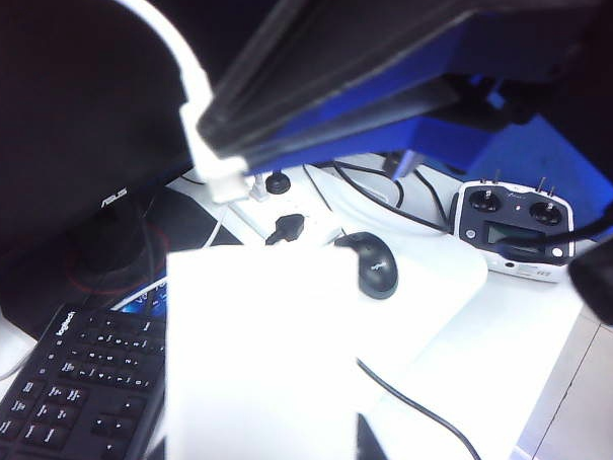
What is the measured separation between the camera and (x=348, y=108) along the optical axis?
101 mm

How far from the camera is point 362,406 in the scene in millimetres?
468

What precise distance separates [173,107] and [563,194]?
56.1 cm

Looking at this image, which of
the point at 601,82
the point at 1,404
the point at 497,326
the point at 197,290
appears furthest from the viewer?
the point at 497,326

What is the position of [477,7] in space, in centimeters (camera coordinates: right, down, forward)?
(3.4, -4.4, 9.2)

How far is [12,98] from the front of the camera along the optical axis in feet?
1.161

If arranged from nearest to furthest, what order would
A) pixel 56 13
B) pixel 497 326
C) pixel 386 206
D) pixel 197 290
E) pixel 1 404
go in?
pixel 197 290 → pixel 56 13 → pixel 1 404 → pixel 497 326 → pixel 386 206

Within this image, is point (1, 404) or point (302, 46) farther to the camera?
point (1, 404)

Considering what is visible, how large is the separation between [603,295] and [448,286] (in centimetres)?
46.3

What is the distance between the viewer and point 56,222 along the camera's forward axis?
0.442 m

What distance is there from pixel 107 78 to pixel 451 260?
0.448 metres

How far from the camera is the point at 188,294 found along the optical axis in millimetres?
91

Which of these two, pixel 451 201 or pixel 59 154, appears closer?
pixel 59 154

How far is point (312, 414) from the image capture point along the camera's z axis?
0.091 metres

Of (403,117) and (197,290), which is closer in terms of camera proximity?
(197,290)

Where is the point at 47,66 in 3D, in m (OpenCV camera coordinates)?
(-0.199, -0.126, 0.362)

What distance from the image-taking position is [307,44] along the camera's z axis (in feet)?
0.326

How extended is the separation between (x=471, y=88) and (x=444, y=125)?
0.011 m

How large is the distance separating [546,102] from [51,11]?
35.6cm

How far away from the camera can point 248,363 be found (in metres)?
0.092

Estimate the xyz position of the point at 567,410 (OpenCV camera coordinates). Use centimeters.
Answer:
(71.9, 49.8, 124.9)

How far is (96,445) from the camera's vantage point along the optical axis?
1.323ft

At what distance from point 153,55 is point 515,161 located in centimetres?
53.1
